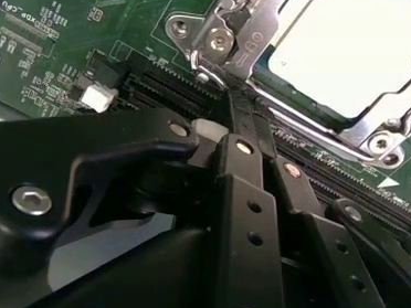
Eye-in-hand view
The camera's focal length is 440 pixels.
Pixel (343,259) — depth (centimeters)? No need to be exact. 9 centimeters
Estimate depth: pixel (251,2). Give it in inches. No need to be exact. 5 inches
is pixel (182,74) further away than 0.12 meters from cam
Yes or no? yes
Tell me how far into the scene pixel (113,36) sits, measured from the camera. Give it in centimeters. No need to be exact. 15 centimeters
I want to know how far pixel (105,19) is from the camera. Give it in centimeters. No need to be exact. 14 centimeters
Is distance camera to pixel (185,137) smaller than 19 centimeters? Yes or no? yes
